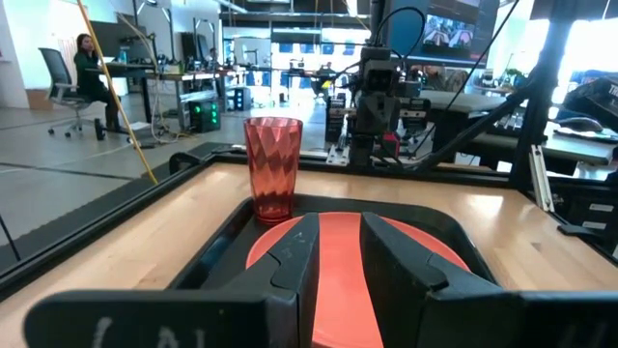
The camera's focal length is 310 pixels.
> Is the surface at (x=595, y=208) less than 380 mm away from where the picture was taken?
No.
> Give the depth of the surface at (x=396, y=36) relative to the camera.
Around 1002 mm.
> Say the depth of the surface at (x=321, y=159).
Around 798 mm.
